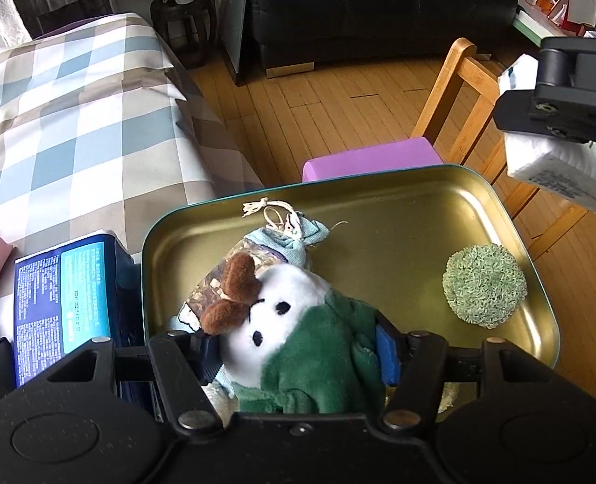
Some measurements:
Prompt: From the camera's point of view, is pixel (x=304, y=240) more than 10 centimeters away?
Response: Yep.

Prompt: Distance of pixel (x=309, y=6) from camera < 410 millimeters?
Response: Nope.

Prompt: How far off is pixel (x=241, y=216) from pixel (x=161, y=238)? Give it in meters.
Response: 0.066

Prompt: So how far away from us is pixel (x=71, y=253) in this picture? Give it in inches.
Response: 8.1

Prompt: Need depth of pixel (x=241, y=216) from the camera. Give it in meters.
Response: 0.273

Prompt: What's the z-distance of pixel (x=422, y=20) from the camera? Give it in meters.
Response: 0.850

